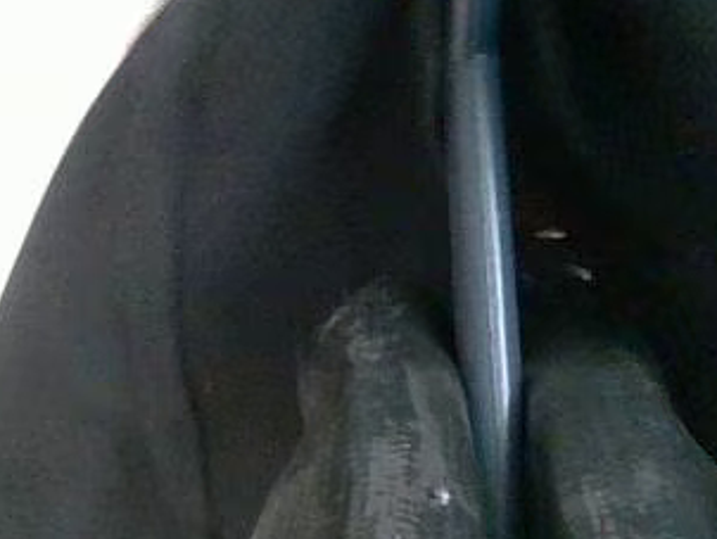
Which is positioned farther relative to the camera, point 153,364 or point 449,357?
point 153,364

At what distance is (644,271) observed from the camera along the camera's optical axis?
8.6 cm

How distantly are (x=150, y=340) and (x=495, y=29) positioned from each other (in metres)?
0.052

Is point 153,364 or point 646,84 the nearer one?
point 646,84

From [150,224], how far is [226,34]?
22 mm

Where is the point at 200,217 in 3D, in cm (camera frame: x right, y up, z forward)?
(-1.6, 0.5, 10.0)

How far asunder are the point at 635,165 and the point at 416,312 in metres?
0.024

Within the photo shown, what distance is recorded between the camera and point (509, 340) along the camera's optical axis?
0.071 metres

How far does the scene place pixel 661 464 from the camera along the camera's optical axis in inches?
2.44

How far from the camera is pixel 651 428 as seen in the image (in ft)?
0.212

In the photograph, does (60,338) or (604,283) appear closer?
(604,283)

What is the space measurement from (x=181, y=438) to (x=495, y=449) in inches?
1.83

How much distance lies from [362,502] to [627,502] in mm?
17

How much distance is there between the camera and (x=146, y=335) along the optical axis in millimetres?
105

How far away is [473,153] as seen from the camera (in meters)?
0.073

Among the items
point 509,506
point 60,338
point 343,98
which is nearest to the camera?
point 509,506

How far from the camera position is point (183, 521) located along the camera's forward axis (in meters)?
0.112

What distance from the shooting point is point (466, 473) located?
0.066 metres

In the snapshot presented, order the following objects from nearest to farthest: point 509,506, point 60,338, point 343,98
1. point 509,506
2. point 343,98
3. point 60,338

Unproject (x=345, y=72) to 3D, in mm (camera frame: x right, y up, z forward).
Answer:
(-1, 18, 90)

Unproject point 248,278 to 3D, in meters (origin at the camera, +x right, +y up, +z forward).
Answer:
(-0.011, -0.001, 0.099)

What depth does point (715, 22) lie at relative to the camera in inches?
3.14
